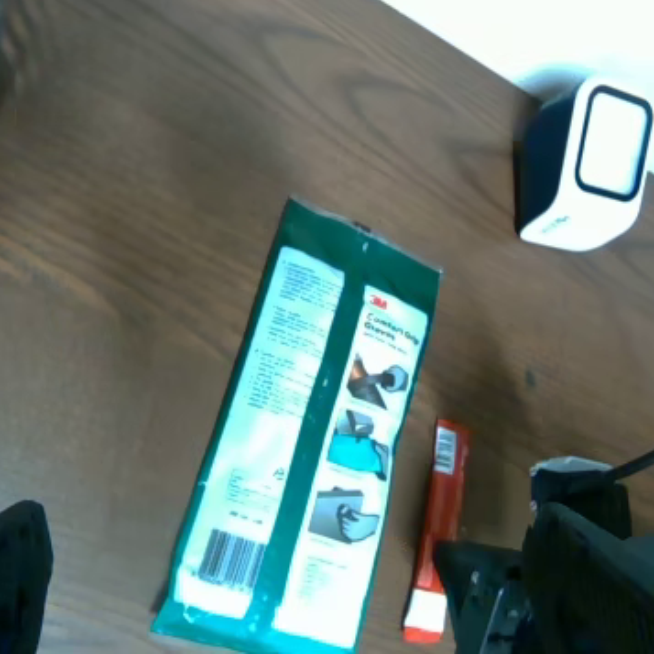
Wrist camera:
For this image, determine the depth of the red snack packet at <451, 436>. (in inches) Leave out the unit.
17.8
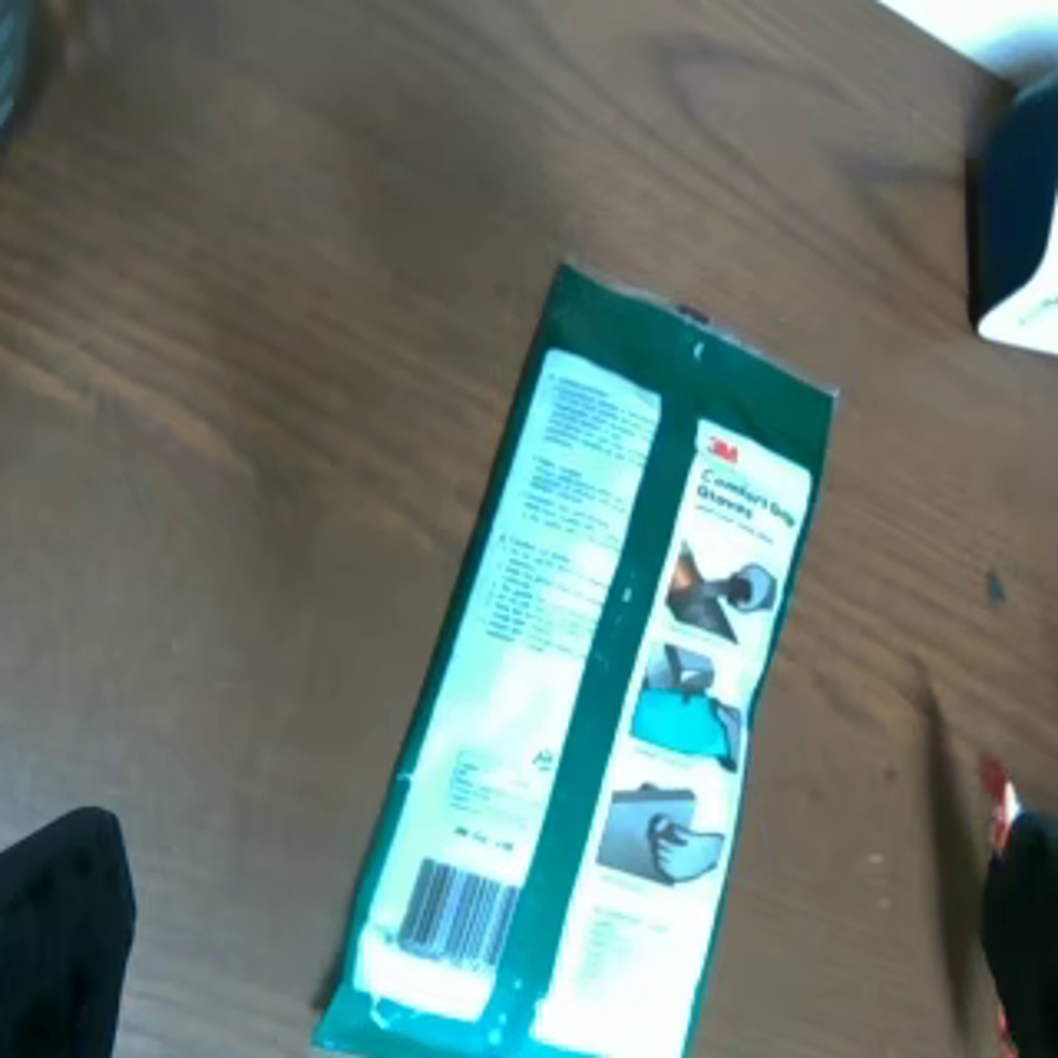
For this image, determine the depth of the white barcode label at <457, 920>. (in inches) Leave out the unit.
14.4
